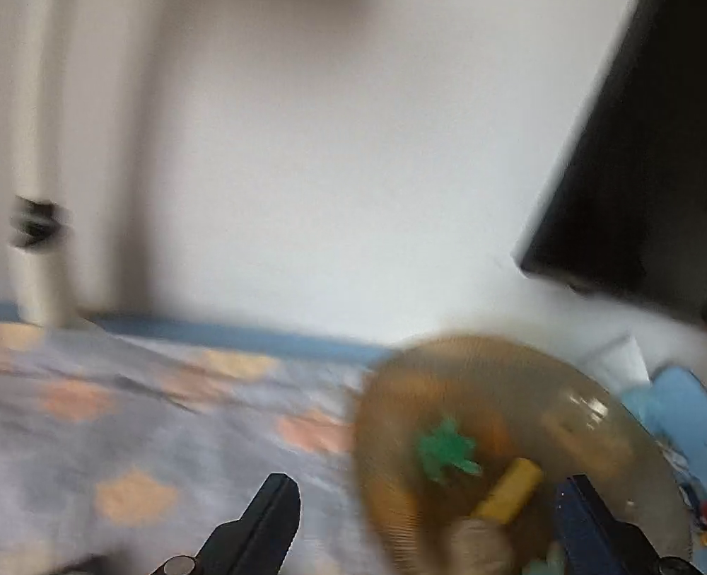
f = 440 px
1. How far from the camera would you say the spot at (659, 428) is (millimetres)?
414 mm.
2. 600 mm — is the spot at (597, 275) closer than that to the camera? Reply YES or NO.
YES.
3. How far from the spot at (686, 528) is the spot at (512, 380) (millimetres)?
198 mm.
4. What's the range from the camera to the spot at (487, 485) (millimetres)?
298 mm.
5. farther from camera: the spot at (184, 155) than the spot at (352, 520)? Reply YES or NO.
YES.
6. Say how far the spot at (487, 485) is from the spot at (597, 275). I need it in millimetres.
182 mm.
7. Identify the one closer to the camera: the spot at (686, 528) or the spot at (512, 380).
The spot at (686, 528).
